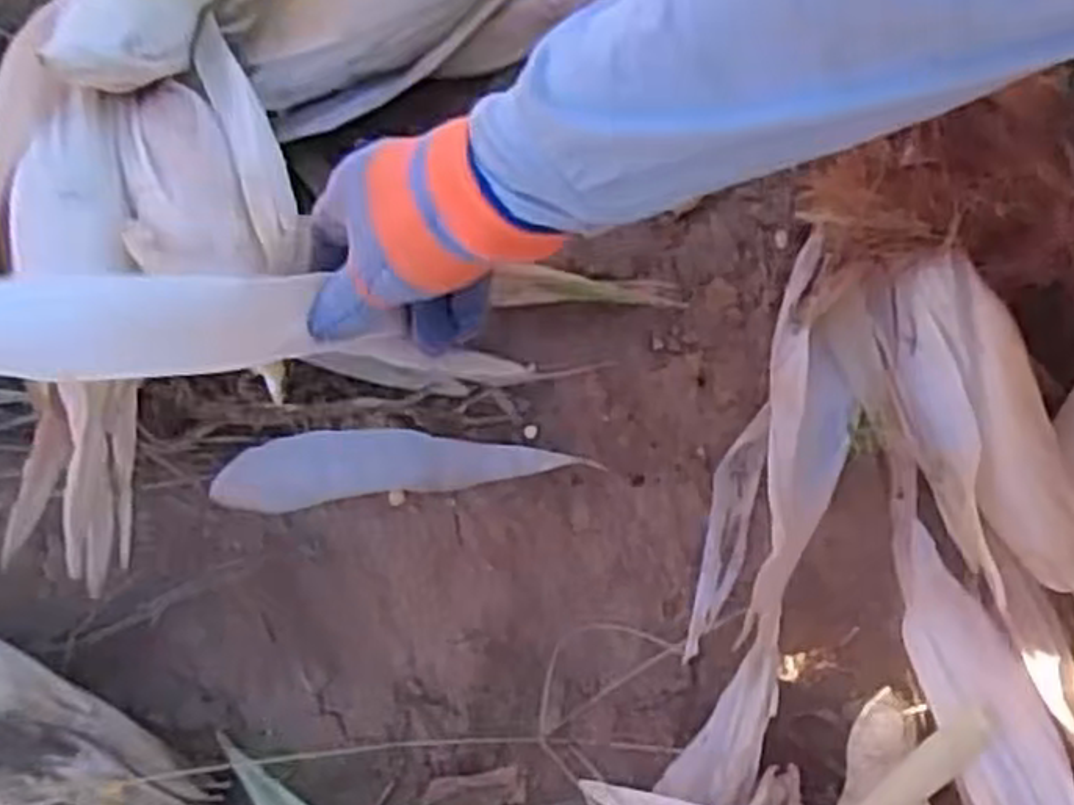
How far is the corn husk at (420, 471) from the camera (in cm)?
54.4
